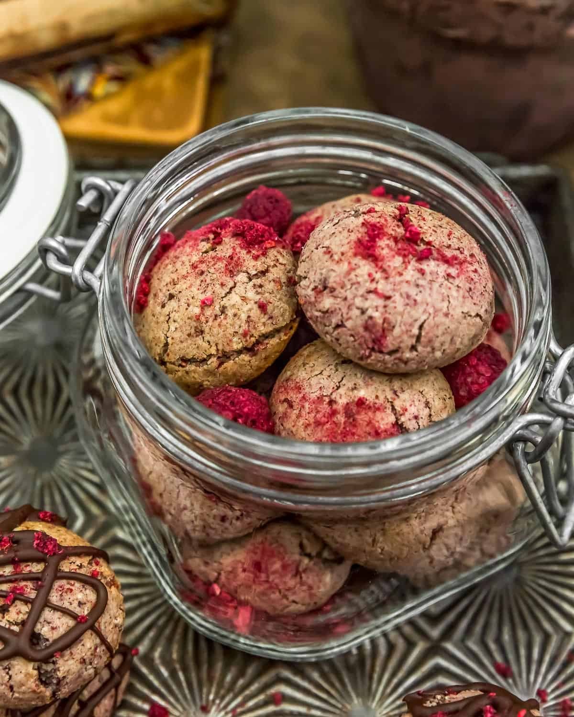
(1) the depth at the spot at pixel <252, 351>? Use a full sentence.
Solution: The depth at the spot at pixel <252, 351> is 0.286 m.
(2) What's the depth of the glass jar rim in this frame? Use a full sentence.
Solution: Seen from the camera, the glass jar rim lies at a depth of 0.261 m.
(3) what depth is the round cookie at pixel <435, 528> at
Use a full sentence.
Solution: The picture puts the round cookie at pixel <435, 528> at a depth of 0.300 m.
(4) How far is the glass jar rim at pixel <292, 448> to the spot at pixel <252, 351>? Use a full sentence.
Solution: The distance separating the glass jar rim at pixel <292, 448> and the spot at pixel <252, 351> is roughly 0.033 m.
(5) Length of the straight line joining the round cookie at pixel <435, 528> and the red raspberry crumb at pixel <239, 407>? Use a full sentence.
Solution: The vector from the round cookie at pixel <435, 528> to the red raspberry crumb at pixel <239, 407> has a length of 0.059 m.
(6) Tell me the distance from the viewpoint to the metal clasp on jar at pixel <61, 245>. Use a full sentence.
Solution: The estimated depth of the metal clasp on jar at pixel <61, 245> from the camera is 0.308 m.
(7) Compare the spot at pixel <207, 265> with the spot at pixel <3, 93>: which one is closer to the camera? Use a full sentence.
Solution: From the camera's viewpoint, the closer of the spot at pixel <207, 265> and the spot at pixel <3, 93> is the spot at pixel <207, 265>.
